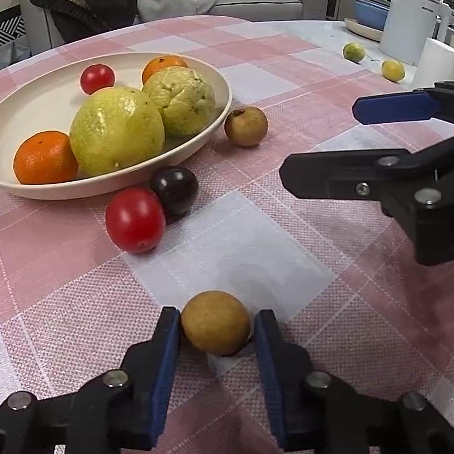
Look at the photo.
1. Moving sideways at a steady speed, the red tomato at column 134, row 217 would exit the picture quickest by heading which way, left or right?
Left.
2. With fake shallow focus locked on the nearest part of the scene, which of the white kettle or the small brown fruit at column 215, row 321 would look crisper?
The small brown fruit.
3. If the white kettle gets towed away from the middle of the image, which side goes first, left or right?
Right.
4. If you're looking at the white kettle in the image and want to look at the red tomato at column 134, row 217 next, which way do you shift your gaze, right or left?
Left.
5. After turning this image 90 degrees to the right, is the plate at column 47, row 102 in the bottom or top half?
Top.
